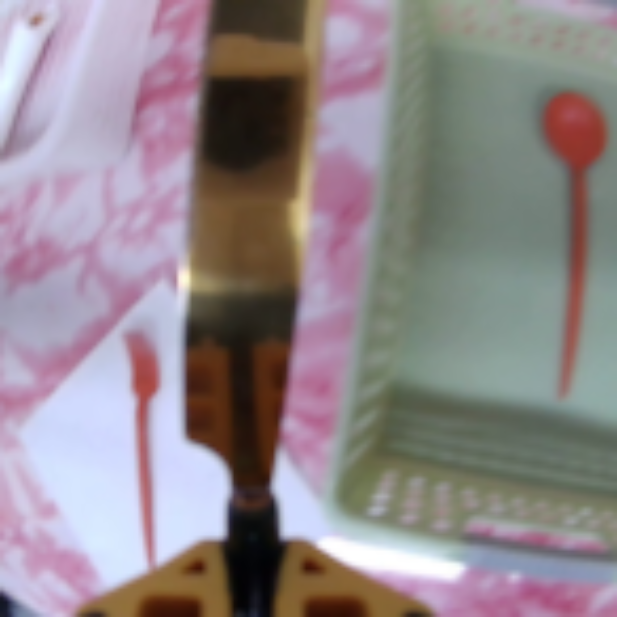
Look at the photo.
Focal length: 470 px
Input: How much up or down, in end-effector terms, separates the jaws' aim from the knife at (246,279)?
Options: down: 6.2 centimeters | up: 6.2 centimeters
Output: up: 6.2 centimeters
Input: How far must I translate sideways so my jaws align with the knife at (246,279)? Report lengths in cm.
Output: Left: 0.4 centimeters
